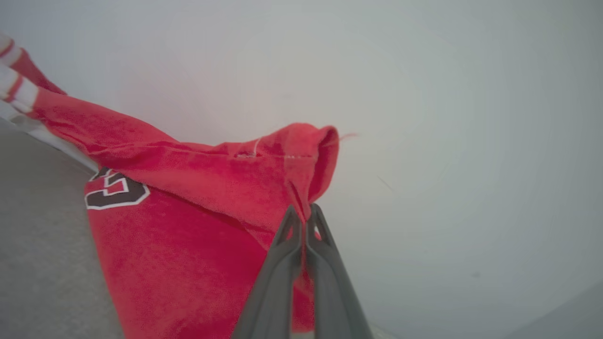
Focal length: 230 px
1. distance from camera to the spot at x=82, y=118?
Roughly 6.9 inches.
